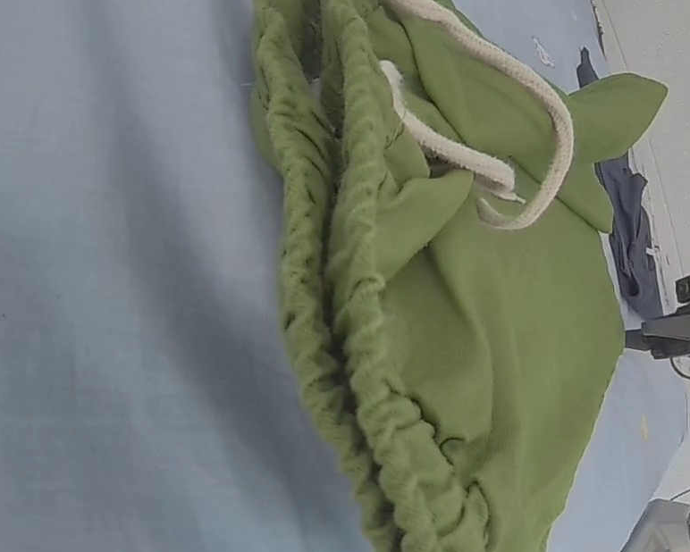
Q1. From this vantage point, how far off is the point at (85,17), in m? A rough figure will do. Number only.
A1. 0.13

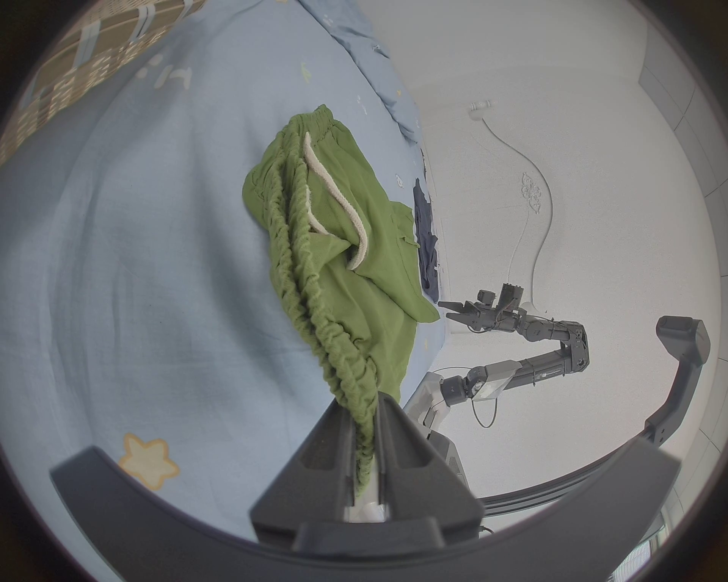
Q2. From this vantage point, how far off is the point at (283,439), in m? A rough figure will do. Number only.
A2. 0.13

